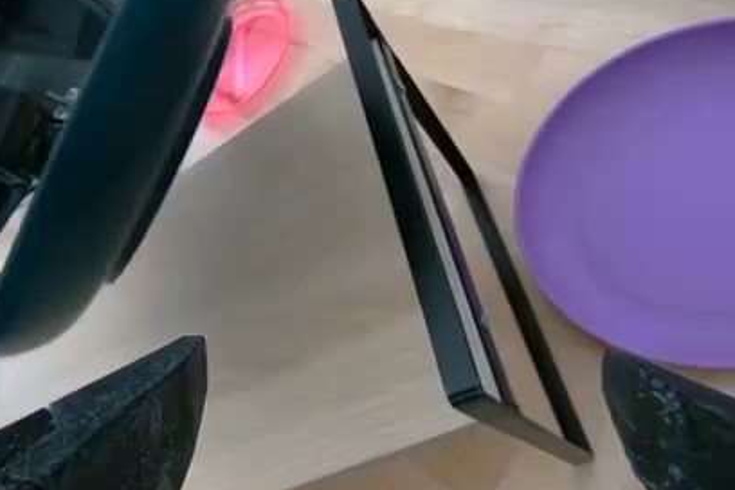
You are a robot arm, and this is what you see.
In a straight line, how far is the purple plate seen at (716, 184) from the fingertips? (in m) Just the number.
0.275

